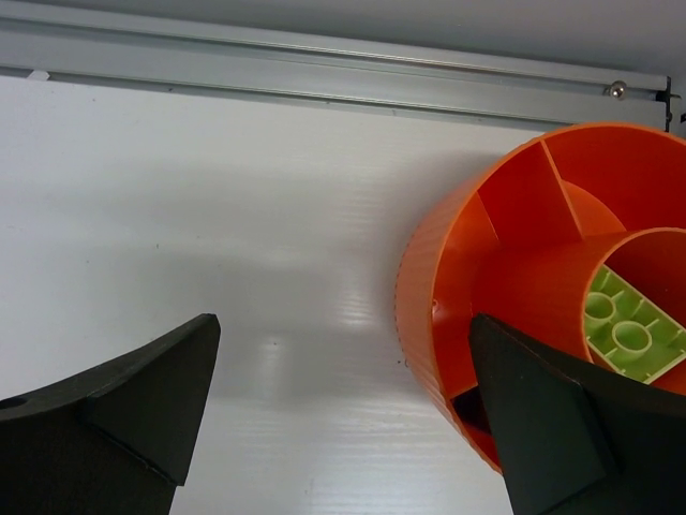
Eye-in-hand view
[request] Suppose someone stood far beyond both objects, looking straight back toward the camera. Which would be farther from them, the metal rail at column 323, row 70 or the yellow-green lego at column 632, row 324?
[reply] The yellow-green lego.
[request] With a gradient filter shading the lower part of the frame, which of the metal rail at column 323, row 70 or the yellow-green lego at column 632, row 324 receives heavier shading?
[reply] The yellow-green lego.
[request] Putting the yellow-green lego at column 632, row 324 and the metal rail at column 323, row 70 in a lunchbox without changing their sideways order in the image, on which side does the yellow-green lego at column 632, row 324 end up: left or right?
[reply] Right.
